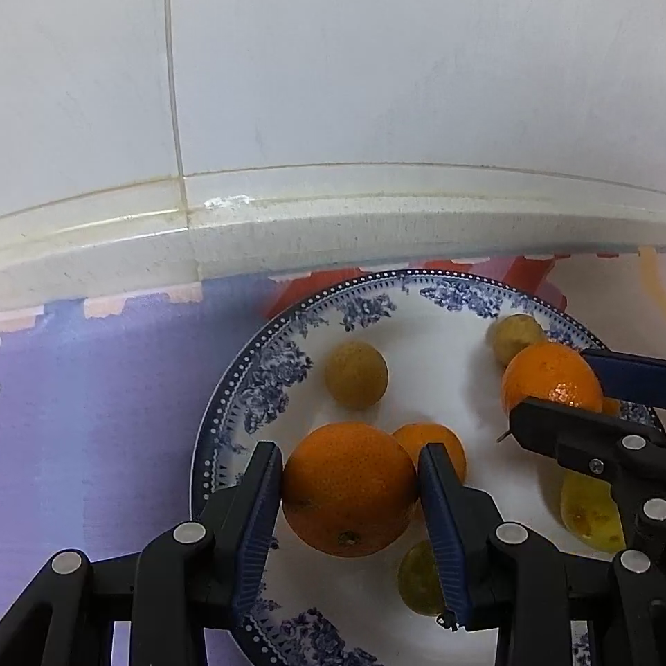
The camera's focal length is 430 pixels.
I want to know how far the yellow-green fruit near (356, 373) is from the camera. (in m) 0.167 m
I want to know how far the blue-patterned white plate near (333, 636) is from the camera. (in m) 0.117 m
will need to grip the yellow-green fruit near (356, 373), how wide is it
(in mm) 27 mm
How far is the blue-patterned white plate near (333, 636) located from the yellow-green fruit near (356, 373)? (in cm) 9.9 cm
